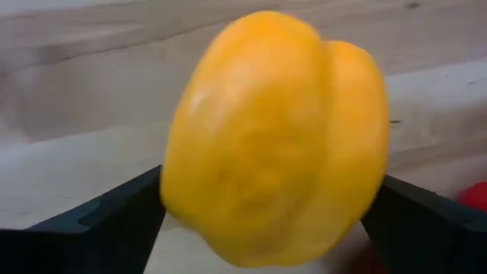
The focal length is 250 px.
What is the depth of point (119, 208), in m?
0.069
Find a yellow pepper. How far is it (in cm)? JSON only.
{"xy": [276, 156], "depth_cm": 7.2}
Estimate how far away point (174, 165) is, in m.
0.079
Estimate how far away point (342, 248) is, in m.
0.157
